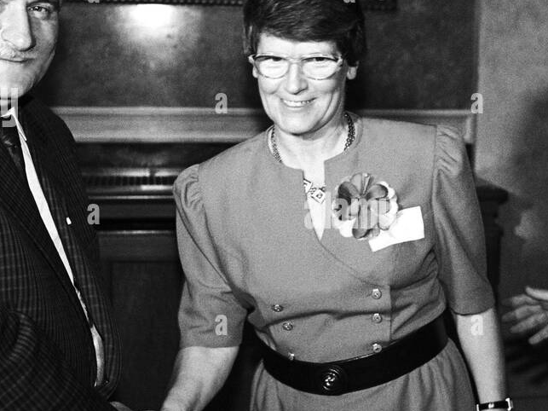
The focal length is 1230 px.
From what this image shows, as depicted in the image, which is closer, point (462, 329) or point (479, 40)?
point (462, 329)

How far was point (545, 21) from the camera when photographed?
4481 mm

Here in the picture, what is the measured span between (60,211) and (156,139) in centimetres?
214

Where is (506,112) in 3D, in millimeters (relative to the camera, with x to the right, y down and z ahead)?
(861, -343, 4527)

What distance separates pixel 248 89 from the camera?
14.7 feet

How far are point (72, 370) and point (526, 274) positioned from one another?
2813 mm

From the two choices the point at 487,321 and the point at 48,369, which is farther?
the point at 487,321

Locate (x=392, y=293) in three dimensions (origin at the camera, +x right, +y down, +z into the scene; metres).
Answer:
(0.23, 0.17, 2.38)

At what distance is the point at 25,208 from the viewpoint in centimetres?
210

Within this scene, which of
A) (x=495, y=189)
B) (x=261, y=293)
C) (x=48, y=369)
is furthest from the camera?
(x=495, y=189)

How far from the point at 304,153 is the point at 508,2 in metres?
2.27

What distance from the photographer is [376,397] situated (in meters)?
2.37

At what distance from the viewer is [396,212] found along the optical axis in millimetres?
2393

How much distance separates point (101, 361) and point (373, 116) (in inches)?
98.6

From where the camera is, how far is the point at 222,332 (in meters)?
2.49

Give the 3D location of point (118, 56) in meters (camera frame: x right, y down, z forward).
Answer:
(-0.55, -0.52, 4.41)

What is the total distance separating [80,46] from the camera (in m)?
4.39

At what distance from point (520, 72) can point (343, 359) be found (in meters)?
2.40

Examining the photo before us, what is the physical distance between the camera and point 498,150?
179 inches

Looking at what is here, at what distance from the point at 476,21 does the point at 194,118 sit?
1.10 metres

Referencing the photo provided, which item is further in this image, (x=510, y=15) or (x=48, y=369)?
(x=510, y=15)

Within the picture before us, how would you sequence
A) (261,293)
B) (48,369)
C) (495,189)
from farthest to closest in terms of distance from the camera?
(495,189) > (261,293) > (48,369)

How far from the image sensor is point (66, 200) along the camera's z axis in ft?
7.60
